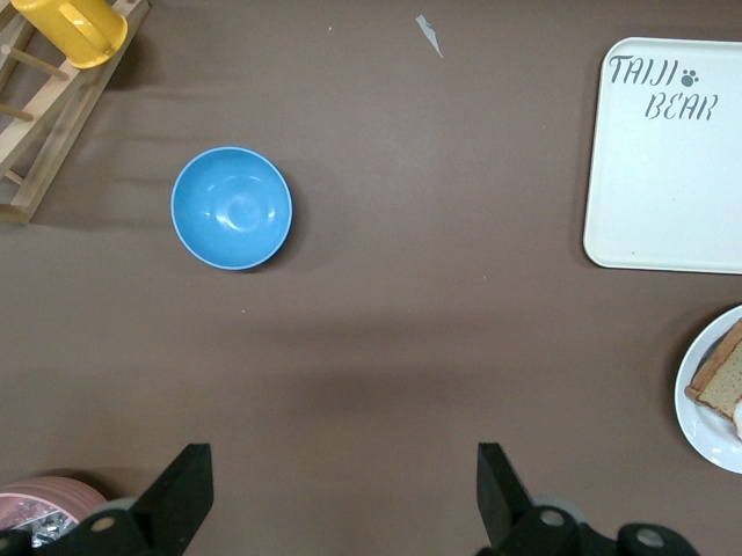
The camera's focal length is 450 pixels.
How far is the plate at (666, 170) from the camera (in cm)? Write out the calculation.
Physical size: about 26.5 cm
Edge pixels: (661, 269), (673, 40)
Size in pixels = sqrt((673 - 661)^2 + (269 - 40)^2) = 229 px
Depth = focal length * physical size / size in pixels = 450 * 26.5 / 229 = 52.1 cm
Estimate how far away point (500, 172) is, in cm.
53.3
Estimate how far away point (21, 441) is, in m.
0.572
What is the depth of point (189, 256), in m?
0.545
